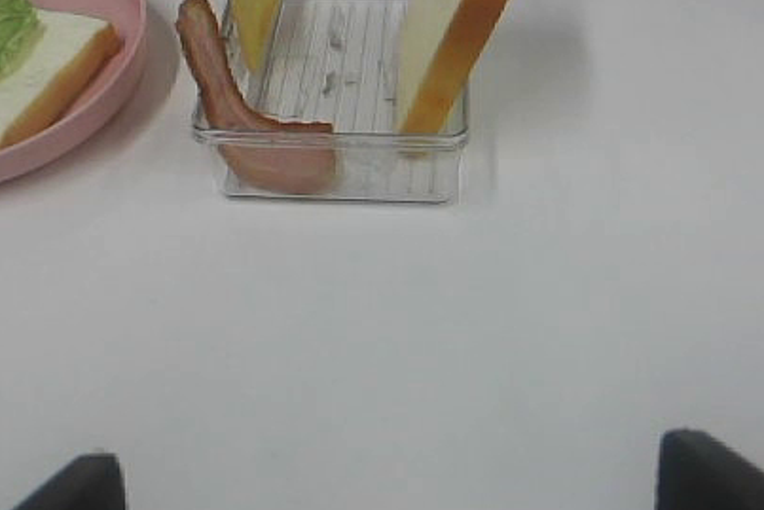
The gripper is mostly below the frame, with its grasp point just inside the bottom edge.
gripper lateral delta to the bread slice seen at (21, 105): left by 18 cm
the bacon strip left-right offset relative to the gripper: left by 3 cm
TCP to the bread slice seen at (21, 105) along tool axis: 39 cm
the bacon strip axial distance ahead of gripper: 35 cm
